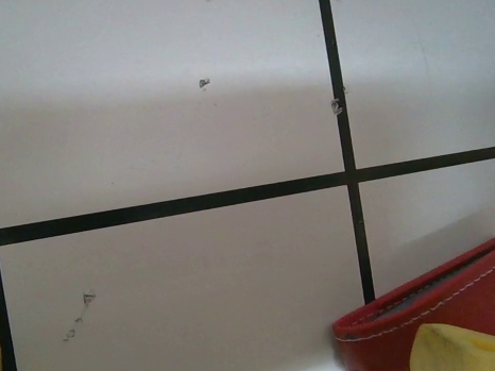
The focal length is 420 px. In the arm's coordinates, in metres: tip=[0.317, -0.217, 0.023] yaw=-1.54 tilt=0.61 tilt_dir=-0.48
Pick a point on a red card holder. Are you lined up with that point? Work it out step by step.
Red card holder: at (485, 291)
Where the gripper would land if it went straight down: (185, 326)
Gap right in the picture ~ 0.082 m
Gap up in the picture ~ 0.006 m
Picture right, in the arm's axes = (cos(yaw), sin(yaw)) = (cos(-1.54), sin(-1.54)) = (0.031, -1.000)
Picture up, in the arm's axes = (-sin(yaw), cos(yaw)) = (1.000, 0.031)
Move = gap right * picture right + gap up * picture up = 0.082 * (0.031, -1.000) + 0.006 * (1.000, 0.031) = (0.009, -0.082) m
Target = tip + move = (0.317, -0.217) + (0.009, -0.082) = (0.326, -0.299) m
Distance to move = sqrt(0.009**2 + (-0.082)**2) = 0.082 m
Lined up (within 0.02 m)? 0.082 >= 0.02, so no
